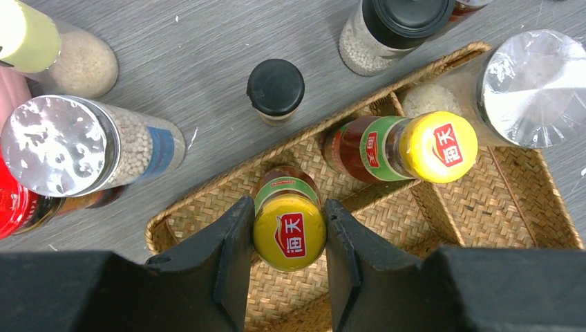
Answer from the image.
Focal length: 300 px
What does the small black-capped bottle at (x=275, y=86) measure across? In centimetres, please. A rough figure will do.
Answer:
Around 4 centimetres across.
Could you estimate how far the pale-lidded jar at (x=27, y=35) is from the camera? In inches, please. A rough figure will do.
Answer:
I'd say 8 inches.
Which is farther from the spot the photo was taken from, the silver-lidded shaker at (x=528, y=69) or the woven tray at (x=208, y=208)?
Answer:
Probably the woven tray.
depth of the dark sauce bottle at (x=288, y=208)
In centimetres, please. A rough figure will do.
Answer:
Its depth is about 13 centimetres.
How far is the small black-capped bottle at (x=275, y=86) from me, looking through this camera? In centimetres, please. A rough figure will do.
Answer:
It's about 21 centimetres away.
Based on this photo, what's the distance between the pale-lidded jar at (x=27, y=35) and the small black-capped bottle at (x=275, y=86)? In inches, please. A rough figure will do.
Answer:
~7 inches
